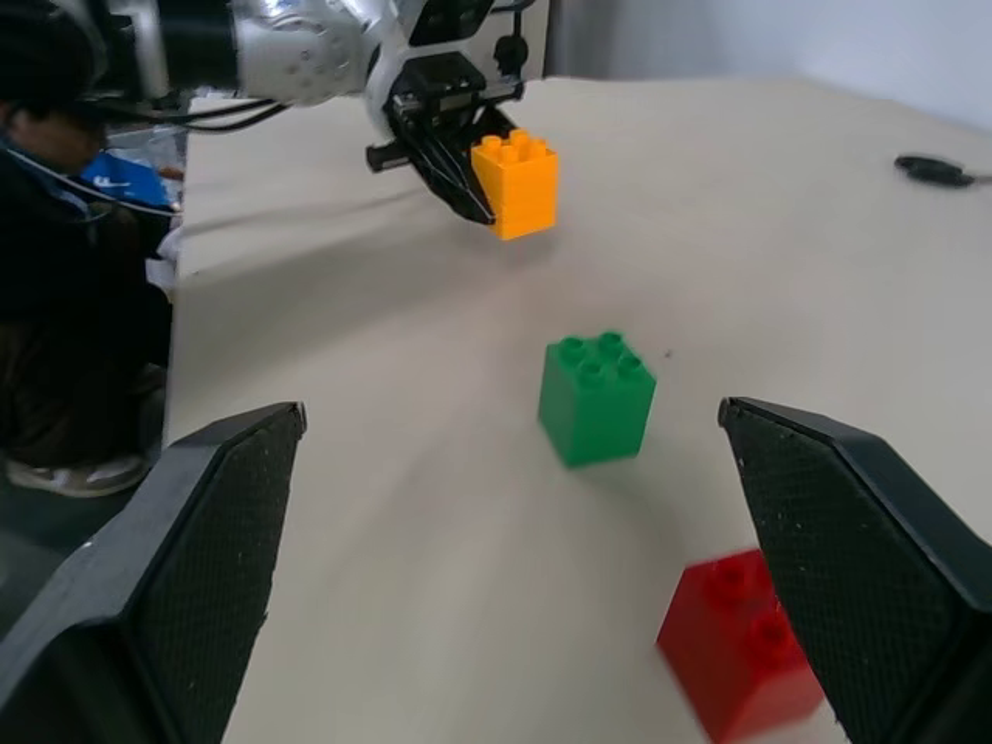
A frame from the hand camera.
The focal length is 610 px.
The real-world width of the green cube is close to 42 millimeters.
